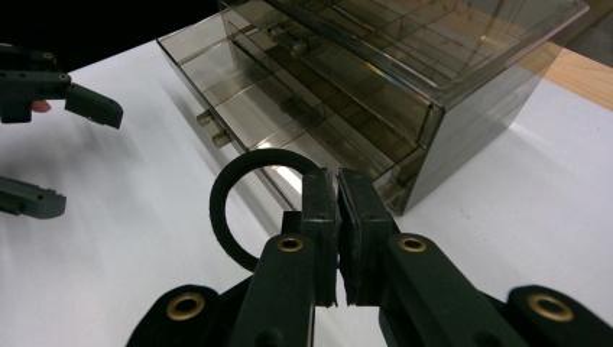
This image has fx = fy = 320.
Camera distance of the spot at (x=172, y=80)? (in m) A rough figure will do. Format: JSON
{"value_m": 0.34}

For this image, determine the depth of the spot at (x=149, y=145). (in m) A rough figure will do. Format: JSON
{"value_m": 0.28}

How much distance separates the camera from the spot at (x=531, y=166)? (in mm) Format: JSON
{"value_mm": 242}

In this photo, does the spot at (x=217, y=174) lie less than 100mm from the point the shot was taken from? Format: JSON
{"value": false}

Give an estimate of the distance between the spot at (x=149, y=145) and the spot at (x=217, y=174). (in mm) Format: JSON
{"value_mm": 77}

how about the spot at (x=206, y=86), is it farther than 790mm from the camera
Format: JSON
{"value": false}

